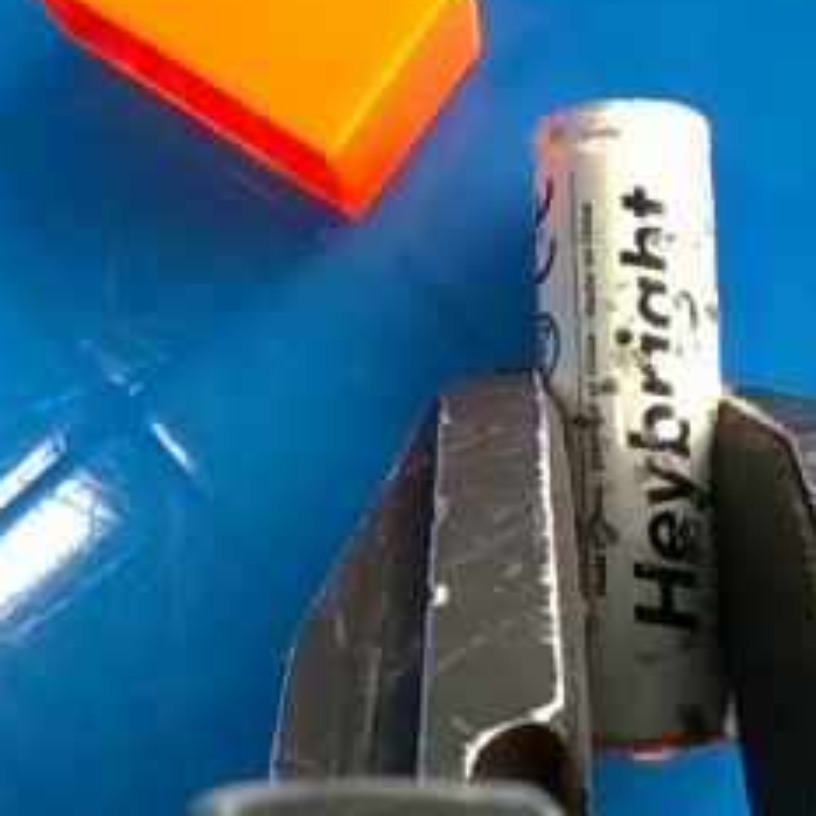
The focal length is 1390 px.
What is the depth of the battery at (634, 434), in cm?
10.1
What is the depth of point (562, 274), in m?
0.104
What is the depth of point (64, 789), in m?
0.111
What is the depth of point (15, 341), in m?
0.119
